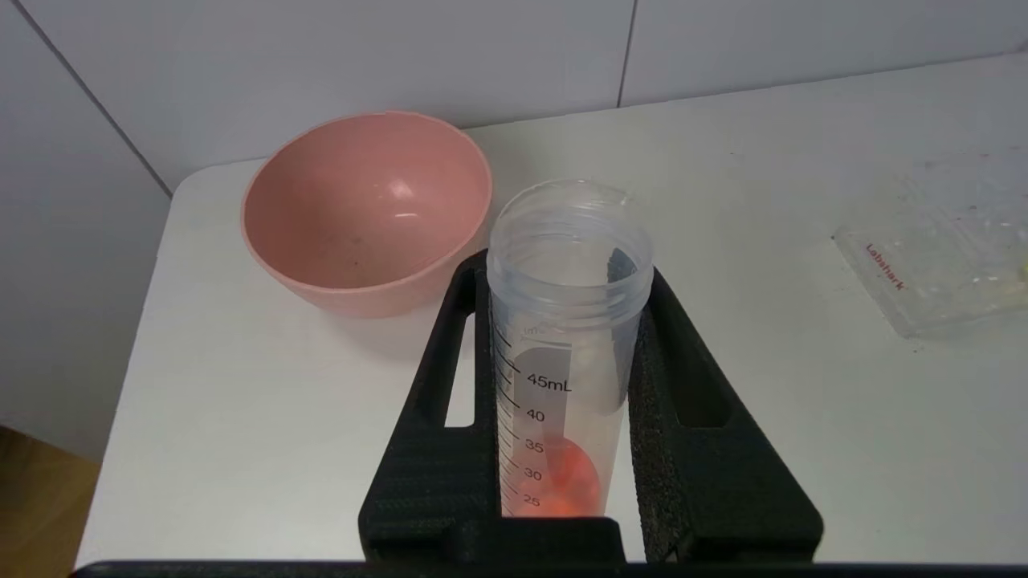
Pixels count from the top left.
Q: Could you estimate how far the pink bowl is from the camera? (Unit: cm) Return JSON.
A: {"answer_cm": 38.3}
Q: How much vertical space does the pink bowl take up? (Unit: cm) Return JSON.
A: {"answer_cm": 8.1}
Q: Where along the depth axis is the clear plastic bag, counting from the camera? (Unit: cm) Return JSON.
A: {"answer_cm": 36.3}
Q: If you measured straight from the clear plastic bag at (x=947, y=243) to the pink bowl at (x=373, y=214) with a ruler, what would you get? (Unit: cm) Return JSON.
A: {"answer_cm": 41.2}
